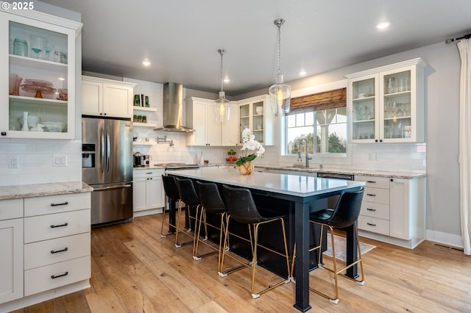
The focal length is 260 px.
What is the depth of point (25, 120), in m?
2.334
